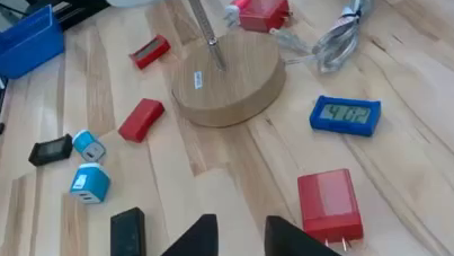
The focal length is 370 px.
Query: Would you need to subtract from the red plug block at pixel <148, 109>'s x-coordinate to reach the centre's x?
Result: no
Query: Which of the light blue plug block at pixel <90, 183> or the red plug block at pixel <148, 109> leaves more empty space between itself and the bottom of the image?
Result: the red plug block
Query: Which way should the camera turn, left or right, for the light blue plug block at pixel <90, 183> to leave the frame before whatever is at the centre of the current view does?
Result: right
